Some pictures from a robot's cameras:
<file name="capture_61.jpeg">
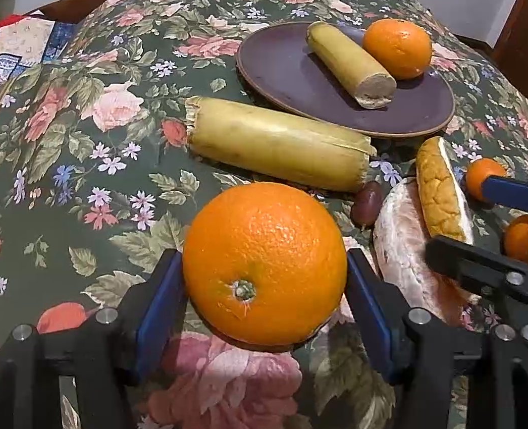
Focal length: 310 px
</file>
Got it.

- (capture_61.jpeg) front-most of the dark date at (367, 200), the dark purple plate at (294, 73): the dark date
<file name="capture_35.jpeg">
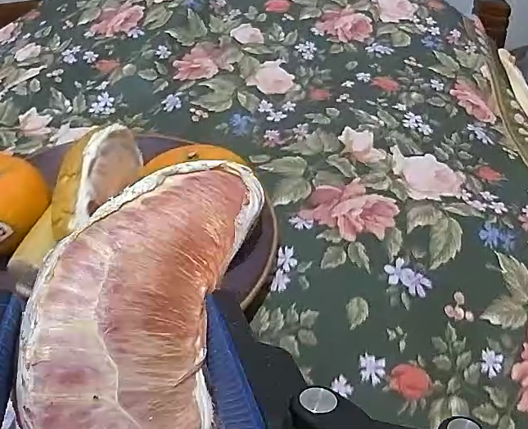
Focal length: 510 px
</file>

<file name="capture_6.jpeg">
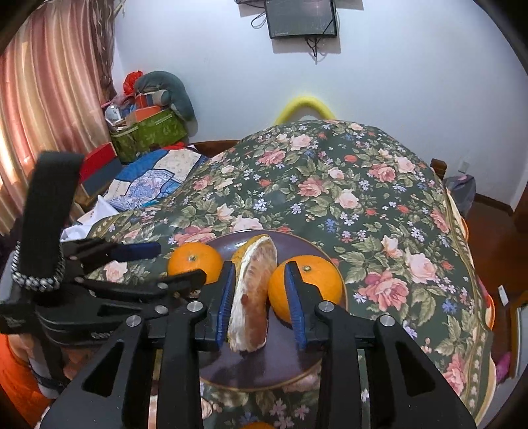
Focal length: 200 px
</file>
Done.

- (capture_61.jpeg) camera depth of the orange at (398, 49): 22 cm
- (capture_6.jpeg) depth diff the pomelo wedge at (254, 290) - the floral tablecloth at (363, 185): -18 cm
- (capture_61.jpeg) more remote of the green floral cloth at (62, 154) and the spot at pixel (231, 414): the green floral cloth at (62, 154)
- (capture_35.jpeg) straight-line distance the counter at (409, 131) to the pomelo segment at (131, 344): 32 cm
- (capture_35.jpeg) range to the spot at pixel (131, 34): 47 cm
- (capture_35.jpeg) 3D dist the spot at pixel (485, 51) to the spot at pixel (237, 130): 32 cm
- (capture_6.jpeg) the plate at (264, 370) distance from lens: 14 cm
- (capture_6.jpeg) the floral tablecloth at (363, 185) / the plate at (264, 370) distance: 34 cm
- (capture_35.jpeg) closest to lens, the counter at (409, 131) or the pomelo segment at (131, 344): the pomelo segment
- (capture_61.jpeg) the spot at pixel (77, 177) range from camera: 15 cm
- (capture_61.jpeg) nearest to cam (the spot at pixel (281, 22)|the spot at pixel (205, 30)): the spot at pixel (205, 30)
